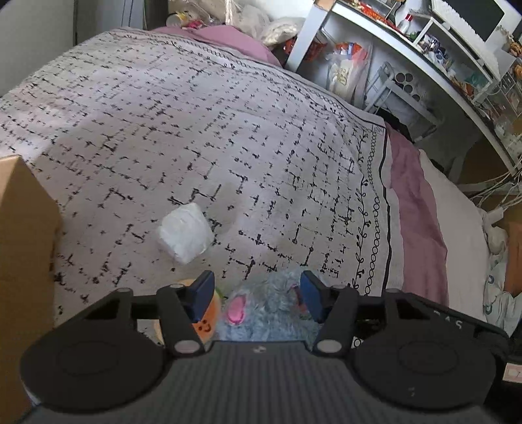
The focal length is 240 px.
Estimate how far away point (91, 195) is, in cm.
20.1
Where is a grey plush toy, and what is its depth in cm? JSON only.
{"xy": [269, 310], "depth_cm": 14.6}
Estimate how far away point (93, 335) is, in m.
0.054
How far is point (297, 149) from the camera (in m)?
0.323
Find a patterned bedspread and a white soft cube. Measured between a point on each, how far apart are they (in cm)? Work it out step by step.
Patterned bedspread: at (134, 125), depth ≈ 26.5 cm
White soft cube: at (185, 234), depth ≈ 18.5 cm
Offset across the image ≈ 16.5 cm
Depth offset = 26.5 − 18.5 = 8.0 cm
Straight-line distance = √(offset across the image² + depth offset²) = √(16.5² + 8.0²) = 18.3 cm
